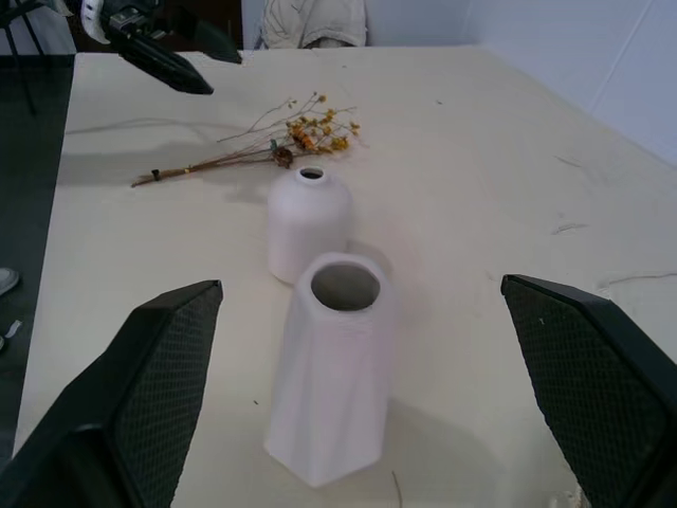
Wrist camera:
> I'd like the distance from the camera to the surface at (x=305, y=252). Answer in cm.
33.2
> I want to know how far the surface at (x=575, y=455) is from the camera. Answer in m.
0.074
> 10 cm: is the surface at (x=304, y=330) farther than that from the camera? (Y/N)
Y
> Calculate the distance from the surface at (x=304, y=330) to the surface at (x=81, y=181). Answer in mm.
365
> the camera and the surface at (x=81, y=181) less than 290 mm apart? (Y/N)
N
